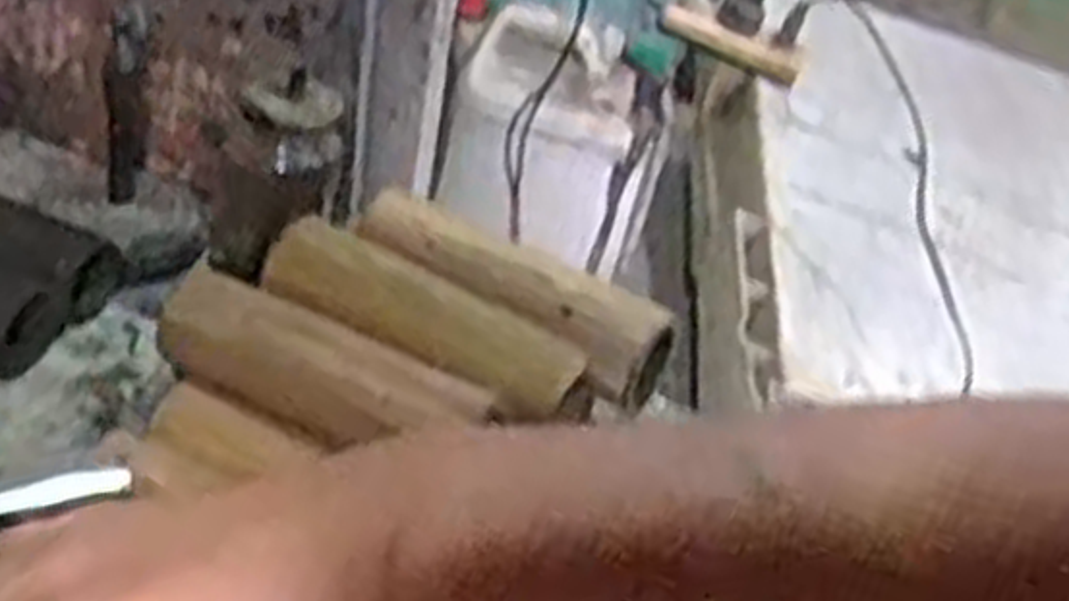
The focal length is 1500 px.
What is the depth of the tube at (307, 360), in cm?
72.0
